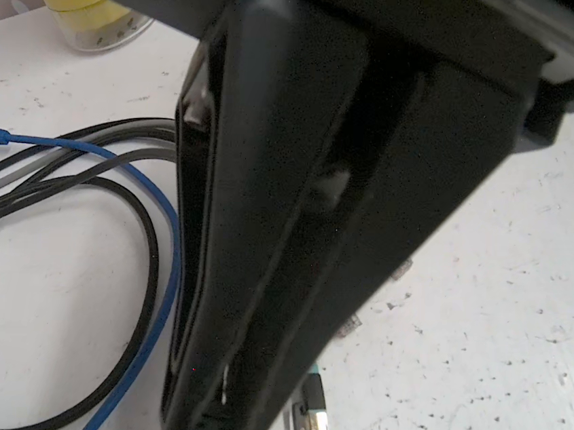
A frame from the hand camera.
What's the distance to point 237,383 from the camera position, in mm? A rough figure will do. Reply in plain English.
The camera is 97 millimetres from point 237,383.
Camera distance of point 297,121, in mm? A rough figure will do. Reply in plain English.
Roughly 73 millimetres from the viewpoint.
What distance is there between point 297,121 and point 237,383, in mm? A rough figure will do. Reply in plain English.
~54 millimetres
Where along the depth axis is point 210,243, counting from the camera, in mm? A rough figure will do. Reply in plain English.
The depth is 76 millimetres.
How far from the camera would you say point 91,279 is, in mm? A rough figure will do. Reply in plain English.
About 278 millimetres.
